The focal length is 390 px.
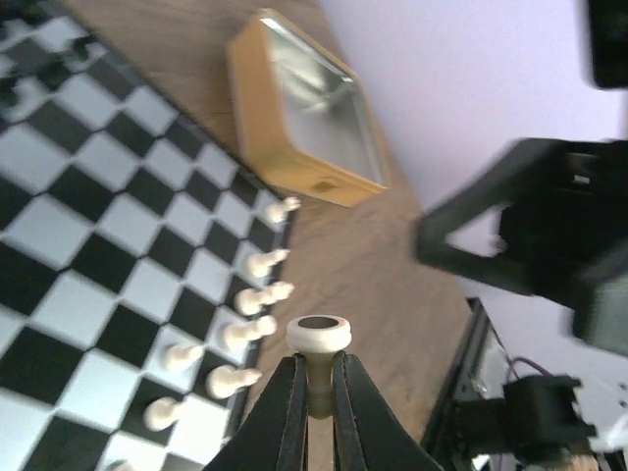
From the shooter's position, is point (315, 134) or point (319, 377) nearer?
point (319, 377)

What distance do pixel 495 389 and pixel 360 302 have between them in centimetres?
36.6

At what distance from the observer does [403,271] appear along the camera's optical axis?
21.73 inches

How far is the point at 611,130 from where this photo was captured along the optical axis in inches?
22.37

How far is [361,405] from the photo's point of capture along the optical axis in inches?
2.67

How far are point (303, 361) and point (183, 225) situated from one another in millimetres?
213

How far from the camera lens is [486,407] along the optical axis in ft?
1.509

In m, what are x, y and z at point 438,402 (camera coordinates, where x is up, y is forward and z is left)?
(-0.210, 0.490, -0.154)

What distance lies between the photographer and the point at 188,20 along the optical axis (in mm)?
394

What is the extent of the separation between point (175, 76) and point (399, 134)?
1.564 feet

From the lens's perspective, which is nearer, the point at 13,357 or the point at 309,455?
the point at 13,357

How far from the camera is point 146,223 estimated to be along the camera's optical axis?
0.836 ft

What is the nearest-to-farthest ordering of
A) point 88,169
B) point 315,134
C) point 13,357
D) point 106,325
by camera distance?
point 13,357, point 106,325, point 88,169, point 315,134

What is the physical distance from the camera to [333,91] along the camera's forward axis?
1.794ft

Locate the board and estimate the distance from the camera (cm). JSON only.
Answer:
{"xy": [88, 304], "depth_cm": 21.0}

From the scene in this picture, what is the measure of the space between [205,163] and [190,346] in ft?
0.488

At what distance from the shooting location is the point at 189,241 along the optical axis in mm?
275

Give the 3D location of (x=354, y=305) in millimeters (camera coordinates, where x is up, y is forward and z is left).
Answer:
(-74, 429, -41)
